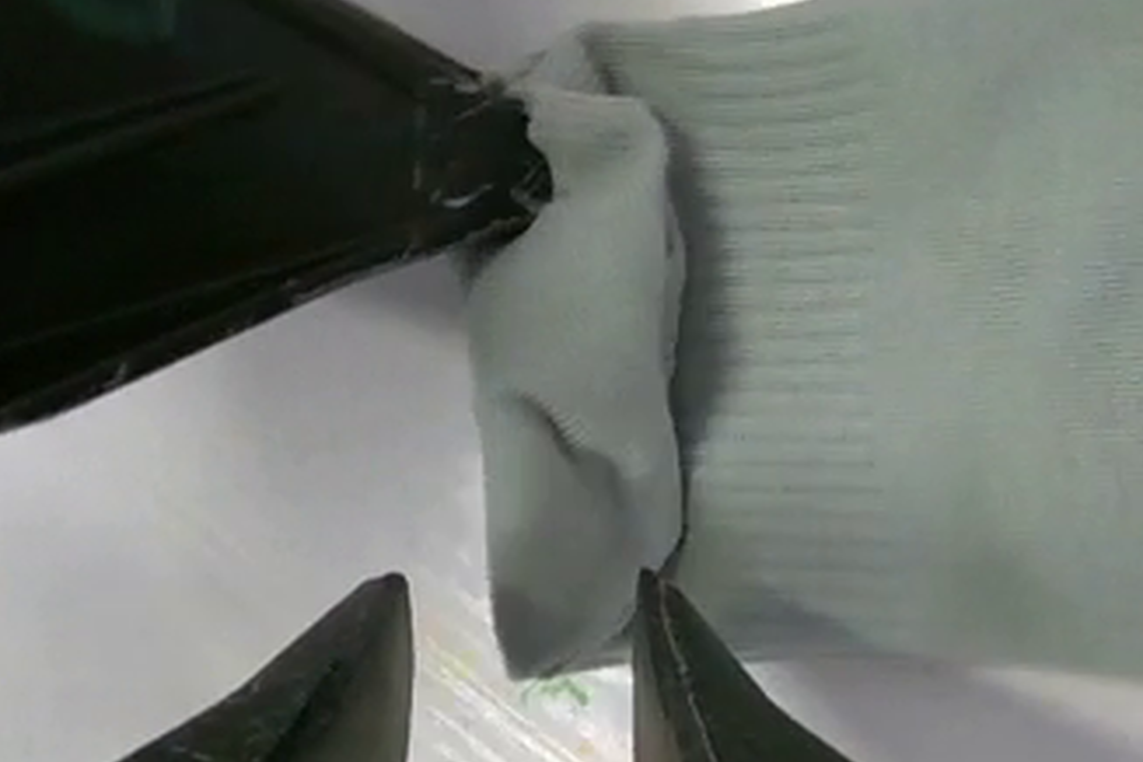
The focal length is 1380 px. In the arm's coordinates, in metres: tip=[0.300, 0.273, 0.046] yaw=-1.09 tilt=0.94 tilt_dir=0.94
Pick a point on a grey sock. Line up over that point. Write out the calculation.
Grey sock: at (1141, 288)
Spot straight below the gripper: (622, 586)
Error right in the image ≈ 0.057 m
Error up in the image ≈ 0.036 m
Image right, in the arm's axes = (cos(yaw), sin(yaw)) = (cos(-1.09), sin(-1.09)) = (0.462, -0.887)
Image up, in the arm's axes = (-sin(yaw), cos(yaw)) = (0.887, 0.462)
Move = error right × image right + error up × image up = 0.057 × (0.462, -0.887) + 0.036 × (0.887, 0.462) = (0.058, -0.034) m
Target = tip + move = (0.300, 0.273) + (0.058, -0.034) = (0.358, 0.239) m
Distance to move = √(0.058² + (-0.034)²) = 0.067 m
Lined up before moving (within 0.02 m)? 0.067 ≥ 0.02, so no
